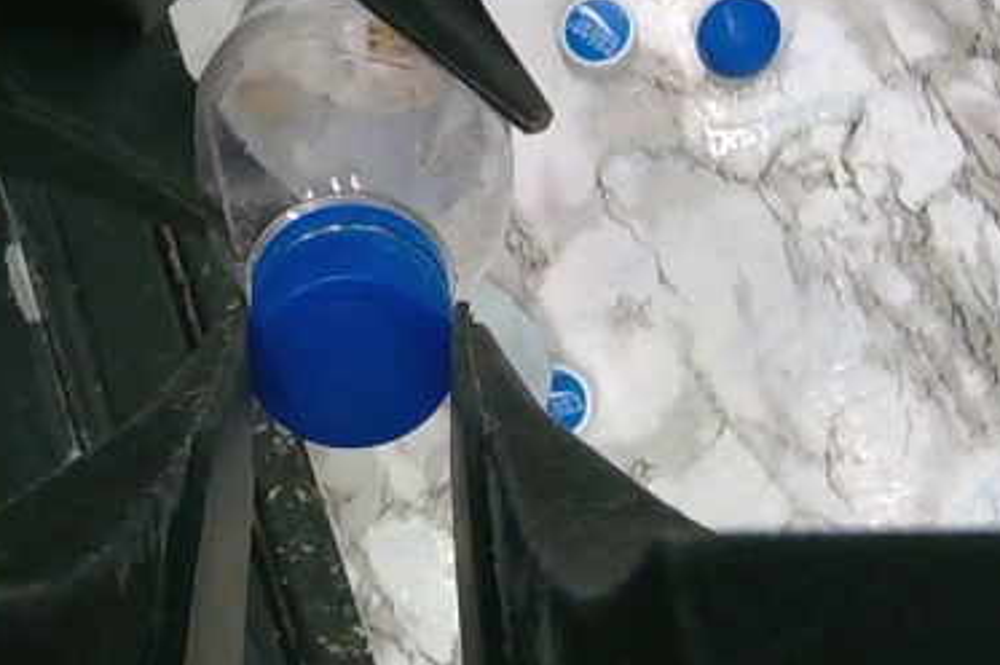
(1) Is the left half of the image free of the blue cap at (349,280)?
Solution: No
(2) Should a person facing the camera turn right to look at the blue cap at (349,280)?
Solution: Yes
